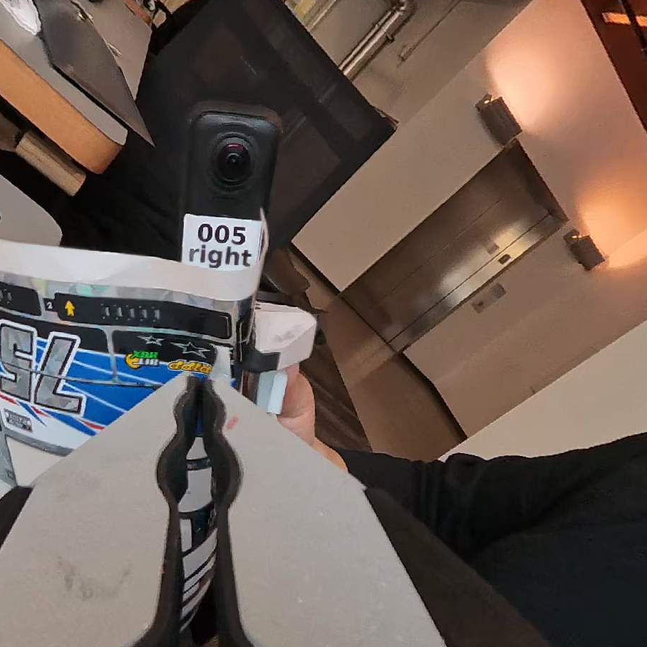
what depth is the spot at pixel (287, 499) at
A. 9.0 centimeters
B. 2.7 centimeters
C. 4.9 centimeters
A. 9.0 centimeters
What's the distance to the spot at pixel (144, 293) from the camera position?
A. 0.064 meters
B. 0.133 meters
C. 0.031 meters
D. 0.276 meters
B. 0.133 meters
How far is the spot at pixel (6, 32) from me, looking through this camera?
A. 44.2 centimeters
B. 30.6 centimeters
A. 44.2 centimeters
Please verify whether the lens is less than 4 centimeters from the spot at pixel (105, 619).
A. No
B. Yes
A. No
